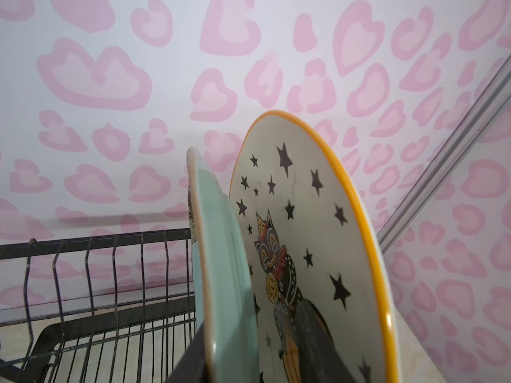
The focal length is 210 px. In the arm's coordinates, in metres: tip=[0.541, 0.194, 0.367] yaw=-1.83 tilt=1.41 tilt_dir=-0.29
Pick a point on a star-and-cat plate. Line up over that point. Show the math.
Star-and-cat plate: at (310, 245)
Spot straight below the gripper: (256, 314)
Error right in the image ~ 0.029 m
Error up in the image ~ 0.034 m
Image right, in the arm's axes = (cos(yaw), sin(yaw)) = (cos(-1.83), sin(-1.83)) = (-0.256, -0.967)
Image up, in the arm's axes = (-sin(yaw), cos(yaw)) = (0.967, -0.256)
Move = error right * image right + error up * image up = 0.029 * (-0.256, -0.967) + 0.034 * (0.967, -0.256) = (0.025, -0.037) m
Goal = tip + move = (0.541, 0.194) + (0.025, -0.037) = (0.566, 0.157) m
Length of the move = sqrt(0.025**2 + (-0.037)**2) = 0.045 m
Lined up already (within 0.02 m)? 0.045 >= 0.02, so no
